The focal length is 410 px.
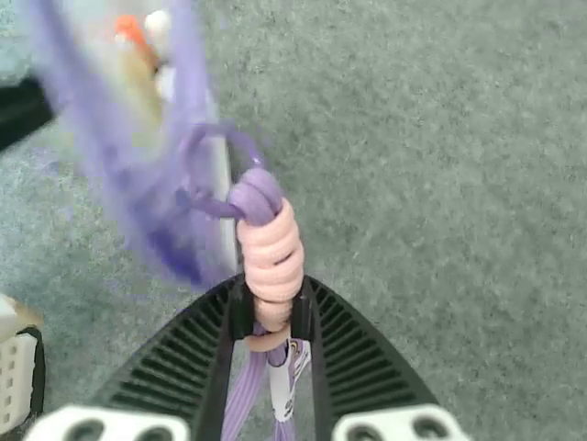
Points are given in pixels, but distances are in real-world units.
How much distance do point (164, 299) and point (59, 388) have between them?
3.54 inches

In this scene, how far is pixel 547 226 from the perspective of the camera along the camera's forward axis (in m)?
0.317

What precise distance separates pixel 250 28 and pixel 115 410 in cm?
31.9

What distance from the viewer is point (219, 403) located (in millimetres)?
92

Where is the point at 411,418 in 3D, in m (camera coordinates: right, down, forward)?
(0.020, 0.036, 0.076)

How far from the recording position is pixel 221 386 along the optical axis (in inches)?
3.75

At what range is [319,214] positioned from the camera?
31.1 centimetres

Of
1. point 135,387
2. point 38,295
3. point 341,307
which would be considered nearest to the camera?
point 135,387

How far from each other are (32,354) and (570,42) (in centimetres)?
47.4

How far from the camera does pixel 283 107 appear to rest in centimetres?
32.4

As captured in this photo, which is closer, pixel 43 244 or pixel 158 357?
pixel 158 357

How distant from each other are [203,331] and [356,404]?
0.042 metres

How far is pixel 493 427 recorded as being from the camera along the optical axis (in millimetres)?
290

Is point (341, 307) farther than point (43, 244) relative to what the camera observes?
No

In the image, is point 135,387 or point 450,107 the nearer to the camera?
point 135,387

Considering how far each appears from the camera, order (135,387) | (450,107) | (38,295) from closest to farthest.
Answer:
(135,387) < (38,295) < (450,107)

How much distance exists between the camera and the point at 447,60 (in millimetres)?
336

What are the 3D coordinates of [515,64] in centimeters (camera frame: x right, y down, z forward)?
(17.3, -12.7, 33.8)

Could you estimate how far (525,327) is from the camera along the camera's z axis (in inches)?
11.95

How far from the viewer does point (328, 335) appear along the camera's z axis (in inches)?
4.15

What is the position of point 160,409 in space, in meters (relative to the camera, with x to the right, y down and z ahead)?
(-0.027, 0.035, 0.078)

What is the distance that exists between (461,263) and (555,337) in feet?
0.279

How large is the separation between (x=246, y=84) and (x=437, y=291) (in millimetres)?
216
